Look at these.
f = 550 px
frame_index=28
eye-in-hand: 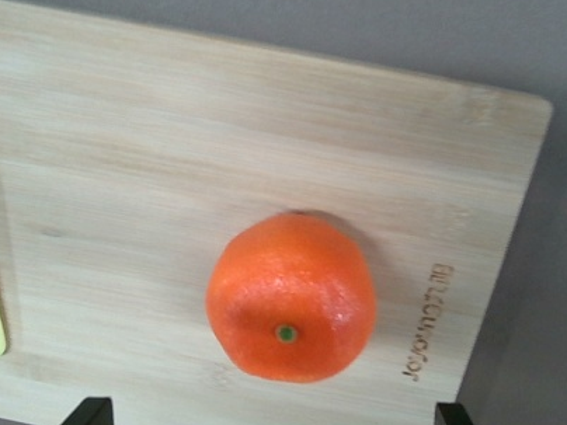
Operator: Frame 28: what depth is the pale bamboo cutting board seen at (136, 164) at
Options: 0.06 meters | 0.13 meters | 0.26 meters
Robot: 0.26 meters
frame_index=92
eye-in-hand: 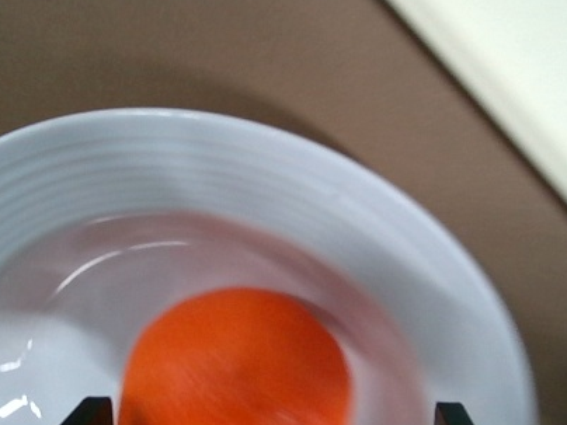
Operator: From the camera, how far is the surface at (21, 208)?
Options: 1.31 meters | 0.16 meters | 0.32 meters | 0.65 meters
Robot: 0.16 meters
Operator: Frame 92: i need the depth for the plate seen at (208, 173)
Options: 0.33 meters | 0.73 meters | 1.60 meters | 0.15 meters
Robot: 0.15 meters
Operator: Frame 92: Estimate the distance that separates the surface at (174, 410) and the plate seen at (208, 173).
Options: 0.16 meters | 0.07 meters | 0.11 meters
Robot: 0.07 meters
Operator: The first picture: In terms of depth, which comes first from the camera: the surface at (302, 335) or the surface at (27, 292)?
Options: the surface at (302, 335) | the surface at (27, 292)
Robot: the surface at (302, 335)
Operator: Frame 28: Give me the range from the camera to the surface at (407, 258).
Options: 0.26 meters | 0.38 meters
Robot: 0.26 meters
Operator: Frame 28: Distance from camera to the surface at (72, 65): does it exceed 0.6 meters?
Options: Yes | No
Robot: No
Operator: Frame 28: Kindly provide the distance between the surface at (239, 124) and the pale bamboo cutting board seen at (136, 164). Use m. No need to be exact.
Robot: 0.05 meters
